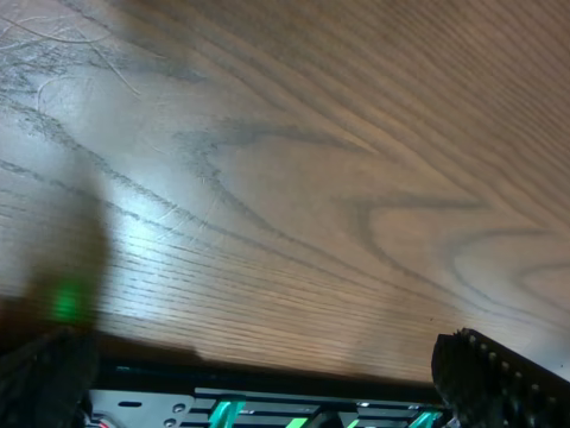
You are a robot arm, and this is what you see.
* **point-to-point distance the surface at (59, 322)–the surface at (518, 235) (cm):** 34
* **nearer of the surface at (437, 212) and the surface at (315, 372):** surface at (437, 212)
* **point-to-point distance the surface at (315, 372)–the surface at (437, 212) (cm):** 18
